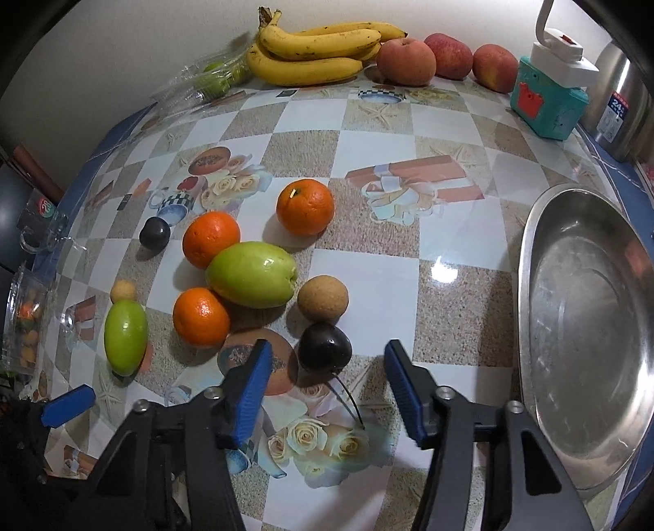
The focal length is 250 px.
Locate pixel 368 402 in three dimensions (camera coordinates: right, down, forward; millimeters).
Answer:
(23, 65, 122)

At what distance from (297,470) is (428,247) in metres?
0.156

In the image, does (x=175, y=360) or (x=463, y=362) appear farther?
(x=175, y=360)

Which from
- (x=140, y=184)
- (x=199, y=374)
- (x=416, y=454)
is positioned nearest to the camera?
(x=416, y=454)

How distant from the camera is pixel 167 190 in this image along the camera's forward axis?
213 millimetres

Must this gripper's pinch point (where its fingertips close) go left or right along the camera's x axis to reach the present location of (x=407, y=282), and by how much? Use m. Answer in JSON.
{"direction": "right", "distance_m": 0.047}

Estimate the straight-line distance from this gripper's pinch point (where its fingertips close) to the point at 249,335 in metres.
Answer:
0.050

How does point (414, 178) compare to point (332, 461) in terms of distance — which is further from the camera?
point (414, 178)

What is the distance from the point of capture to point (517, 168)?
158 millimetres

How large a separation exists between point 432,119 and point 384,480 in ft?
0.953

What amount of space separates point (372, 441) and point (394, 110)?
275 millimetres

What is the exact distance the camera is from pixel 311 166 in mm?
188

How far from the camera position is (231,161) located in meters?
0.209

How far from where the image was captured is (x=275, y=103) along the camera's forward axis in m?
0.235

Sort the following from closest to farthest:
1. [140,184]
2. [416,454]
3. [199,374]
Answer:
1. [416,454]
2. [199,374]
3. [140,184]

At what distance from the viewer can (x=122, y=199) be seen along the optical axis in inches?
9.17

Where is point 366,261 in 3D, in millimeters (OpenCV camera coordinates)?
(25, -12, 152)

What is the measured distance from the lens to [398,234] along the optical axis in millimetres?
154

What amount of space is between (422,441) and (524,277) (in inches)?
3.79

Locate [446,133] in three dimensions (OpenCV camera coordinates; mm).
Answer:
(111, -136, 182)

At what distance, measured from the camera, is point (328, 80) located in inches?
9.21

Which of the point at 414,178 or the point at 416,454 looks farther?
the point at 414,178

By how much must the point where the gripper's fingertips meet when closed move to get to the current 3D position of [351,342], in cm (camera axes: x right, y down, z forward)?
(1.3, -0.2, 0.6)

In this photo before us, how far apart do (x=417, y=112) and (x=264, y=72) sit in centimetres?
20.8

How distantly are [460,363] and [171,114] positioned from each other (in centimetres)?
51.9

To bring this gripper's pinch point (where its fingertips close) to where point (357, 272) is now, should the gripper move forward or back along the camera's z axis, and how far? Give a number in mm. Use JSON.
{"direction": "forward", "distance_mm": 21}

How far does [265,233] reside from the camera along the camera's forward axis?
171 mm
